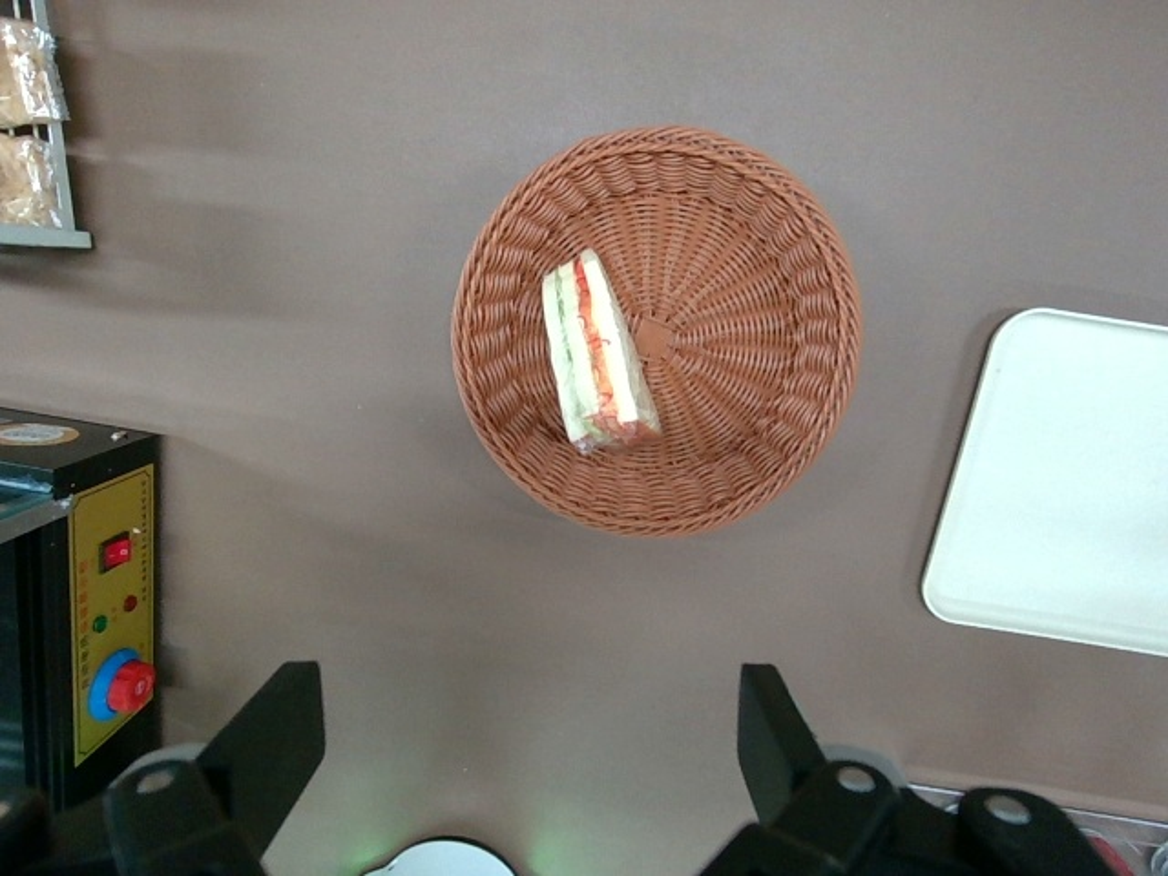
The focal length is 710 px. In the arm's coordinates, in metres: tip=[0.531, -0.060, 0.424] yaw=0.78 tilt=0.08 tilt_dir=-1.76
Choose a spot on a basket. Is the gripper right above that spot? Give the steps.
Basket: pixel (769, 274)
Spot straight below the gripper: (597, 432)
Offset right in the image ~ 0.126 m
Offset up in the image ~ 0.099 m
Image right, in the arm's axes = (cos(yaw), sin(yaw)) = (cos(0.78), sin(0.78)) = (0.711, 0.703)
Image up, in the arm's axes = (-sin(yaw), cos(yaw)) = (-0.703, 0.711)
Move = offset right * image right + offset up * image up = 0.126 * (0.711, 0.703) + 0.099 * (-0.703, 0.711) = (0.020, 0.159) m
New position = tip + move = (0.531, -0.060) + (0.020, 0.159) = (0.551, 0.099) m
Length of the move = sqrt(0.020**2 + 0.159**2) = 0.160 m
Lined up (within 0.02 m)? 0.160 >= 0.02, so no
